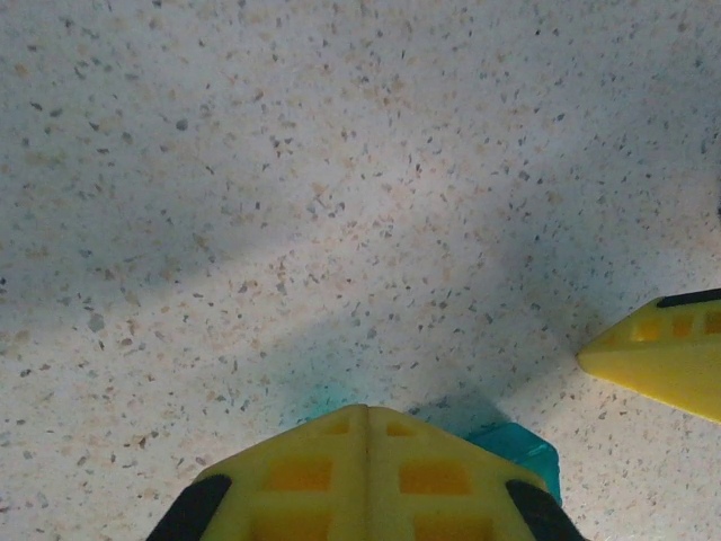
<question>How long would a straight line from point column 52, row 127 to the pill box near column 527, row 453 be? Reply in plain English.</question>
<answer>Approximately 18.1 cm.</answer>
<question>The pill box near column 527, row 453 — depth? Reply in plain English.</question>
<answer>15.4 cm or so.</answer>
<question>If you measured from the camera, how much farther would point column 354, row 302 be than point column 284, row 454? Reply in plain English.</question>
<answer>The gap is 8.1 cm.</answer>
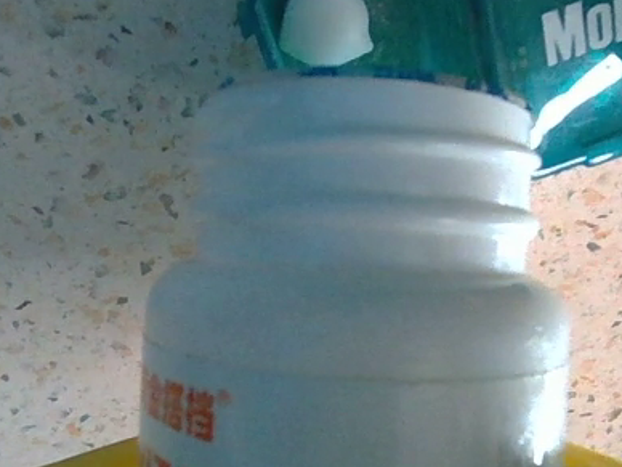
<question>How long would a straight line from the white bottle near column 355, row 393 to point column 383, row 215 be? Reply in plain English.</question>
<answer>Approximately 1.4 cm.</answer>
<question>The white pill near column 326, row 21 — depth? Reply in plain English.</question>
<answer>8.3 cm or so.</answer>
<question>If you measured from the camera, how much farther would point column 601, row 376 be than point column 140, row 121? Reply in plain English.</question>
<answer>The gap is 4.2 cm.</answer>
